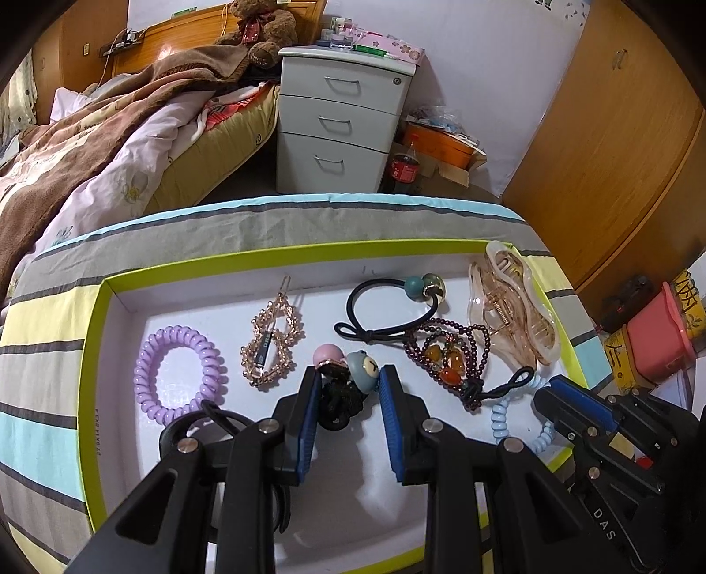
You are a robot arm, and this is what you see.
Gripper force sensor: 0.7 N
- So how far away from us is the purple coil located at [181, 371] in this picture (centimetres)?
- around 11.9 centimetres
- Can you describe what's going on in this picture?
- Black gripper jaws with blue pads reach into a shallow white box with a green rim holding hair ties, a clear claw clip and beaded accessories, with a bed, a teddy bear and cabinets in the room behind.
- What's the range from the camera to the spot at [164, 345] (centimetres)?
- around 12.2 centimetres
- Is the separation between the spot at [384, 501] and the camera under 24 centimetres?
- yes
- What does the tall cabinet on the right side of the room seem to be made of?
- Wood
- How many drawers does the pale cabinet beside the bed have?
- Three drawers
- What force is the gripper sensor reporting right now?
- 0.7 N
